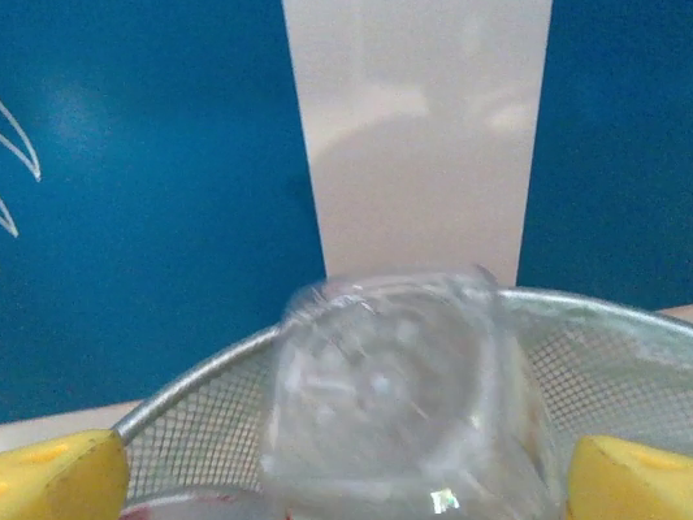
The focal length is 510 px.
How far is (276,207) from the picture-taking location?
28.2cm

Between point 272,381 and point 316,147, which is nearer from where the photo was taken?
point 272,381

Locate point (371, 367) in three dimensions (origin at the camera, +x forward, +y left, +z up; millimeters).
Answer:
(190, -9, -40)

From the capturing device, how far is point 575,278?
347mm

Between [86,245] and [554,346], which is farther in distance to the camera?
[86,245]

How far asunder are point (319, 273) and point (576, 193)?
0.16 meters

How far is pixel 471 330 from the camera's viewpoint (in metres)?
0.20

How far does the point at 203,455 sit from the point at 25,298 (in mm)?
191

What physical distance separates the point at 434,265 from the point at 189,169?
15.7cm

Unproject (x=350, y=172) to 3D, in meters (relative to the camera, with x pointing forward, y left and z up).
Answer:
(0.276, -0.002, 0.047)

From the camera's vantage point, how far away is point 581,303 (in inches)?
7.09

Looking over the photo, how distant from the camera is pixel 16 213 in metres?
0.26

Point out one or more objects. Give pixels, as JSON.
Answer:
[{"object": "blurred clear bottle", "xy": [401, 406]}]

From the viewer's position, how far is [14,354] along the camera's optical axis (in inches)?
12.47

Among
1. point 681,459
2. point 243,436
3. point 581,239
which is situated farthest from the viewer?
point 581,239

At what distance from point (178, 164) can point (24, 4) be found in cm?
8.9

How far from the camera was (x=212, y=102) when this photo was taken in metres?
0.24

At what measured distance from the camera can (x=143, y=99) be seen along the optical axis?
0.785 feet
